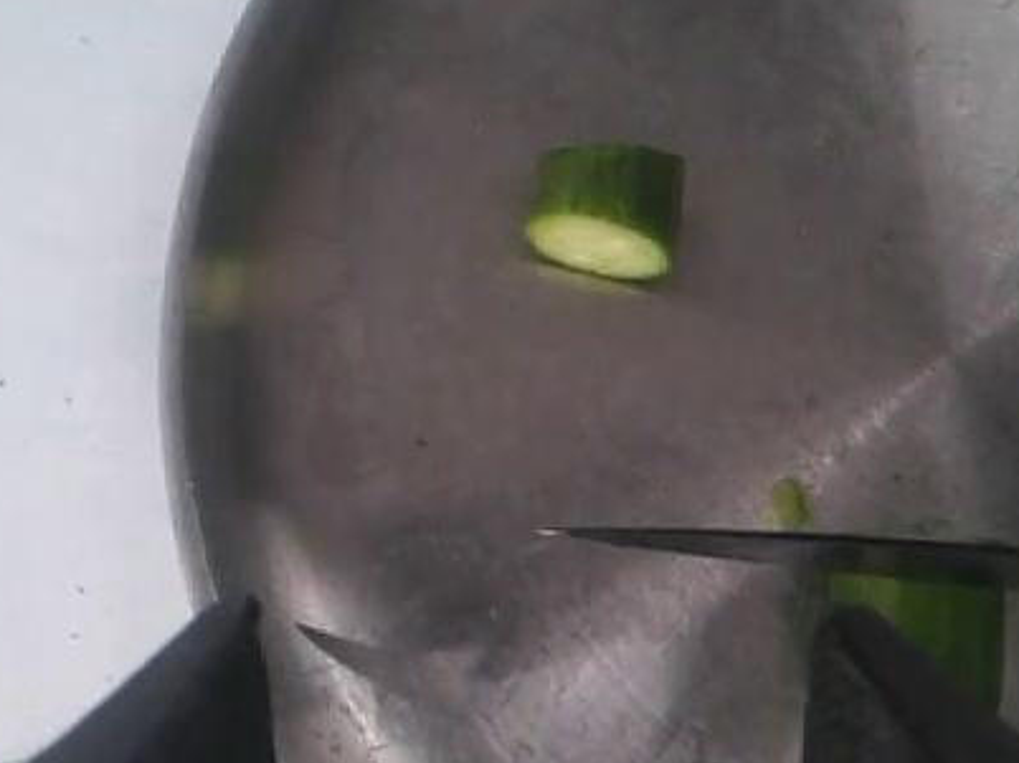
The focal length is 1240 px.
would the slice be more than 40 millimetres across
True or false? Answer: False
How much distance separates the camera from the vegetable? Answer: 170 millimetres
